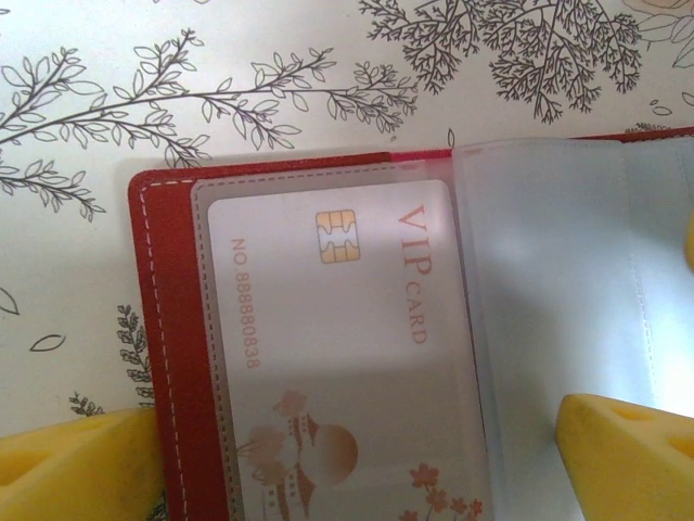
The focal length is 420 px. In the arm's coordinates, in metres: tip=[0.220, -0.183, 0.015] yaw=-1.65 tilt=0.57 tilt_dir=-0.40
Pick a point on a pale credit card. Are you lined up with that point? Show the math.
Pale credit card: at (325, 326)
Where the gripper would land: (358, 415)
Gap right in the picture ≈ -0.008 m
Gap up in the picture ≈ 0.020 m
Picture right, in the arm's axes = (cos(yaw), sin(yaw)) = (cos(-1.65), sin(-1.65)) = (-0.079, -0.997)
Picture up, in the arm's axes = (-sin(yaw), cos(yaw)) = (0.997, -0.079)
Move = gap right · picture right + gap up · picture up = -0.008 · (-0.079, -0.997) + 0.020 · (0.997, -0.079) = (0.021, 0.006) m
New position = tip + move = (0.220, -0.183) + (0.021, 0.006) = (0.241, -0.177) m
Length of the move = √(0.021² + 0.006²) = 0.022 m
Lined up (within 0.02 m)? 0.022 ≥ 0.02, so no
